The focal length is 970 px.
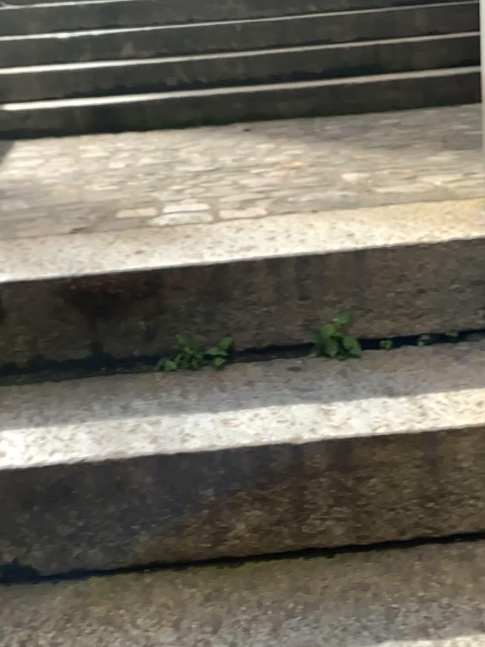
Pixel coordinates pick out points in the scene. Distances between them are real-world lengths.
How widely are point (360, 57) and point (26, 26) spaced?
1658 mm

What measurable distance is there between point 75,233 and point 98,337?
30 cm

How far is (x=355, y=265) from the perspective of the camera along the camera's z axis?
1595 mm

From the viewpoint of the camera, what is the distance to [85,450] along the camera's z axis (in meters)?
1.30

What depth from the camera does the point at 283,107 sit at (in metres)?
4.26

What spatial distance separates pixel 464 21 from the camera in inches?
184

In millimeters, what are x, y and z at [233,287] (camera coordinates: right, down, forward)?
(-14, -58, 1583)

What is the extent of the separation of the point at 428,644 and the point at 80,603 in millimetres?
431

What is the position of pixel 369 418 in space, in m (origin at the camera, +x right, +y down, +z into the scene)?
(0.17, 0.13, 1.36)

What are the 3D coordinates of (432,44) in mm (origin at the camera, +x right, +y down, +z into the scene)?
(906, -1325, 4551)

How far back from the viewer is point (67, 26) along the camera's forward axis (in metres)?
4.69

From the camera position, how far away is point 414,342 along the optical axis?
1636 millimetres

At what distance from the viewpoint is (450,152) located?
2540 mm

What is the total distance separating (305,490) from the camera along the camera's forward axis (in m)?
1.35

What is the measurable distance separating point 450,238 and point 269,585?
2.09 feet

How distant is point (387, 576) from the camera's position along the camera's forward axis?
1.31 meters

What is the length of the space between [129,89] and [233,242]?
300cm
